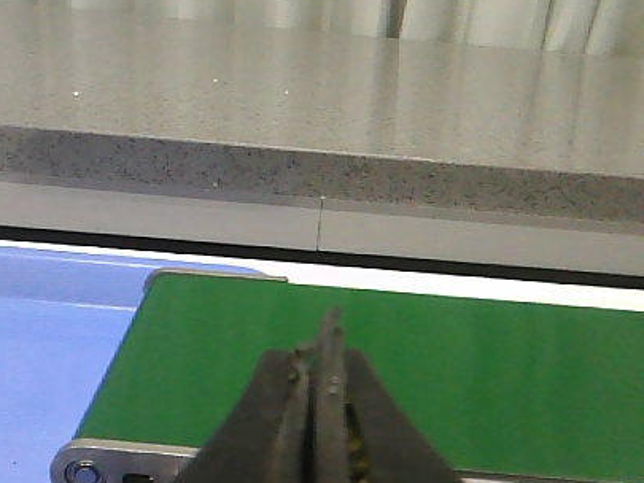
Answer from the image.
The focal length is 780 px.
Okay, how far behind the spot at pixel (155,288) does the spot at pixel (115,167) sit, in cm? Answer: 17.6 cm.
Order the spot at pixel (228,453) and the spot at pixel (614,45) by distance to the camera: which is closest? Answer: The spot at pixel (228,453).
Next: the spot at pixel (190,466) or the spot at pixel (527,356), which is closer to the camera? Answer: The spot at pixel (190,466).
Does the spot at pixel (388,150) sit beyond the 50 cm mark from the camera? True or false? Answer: True.
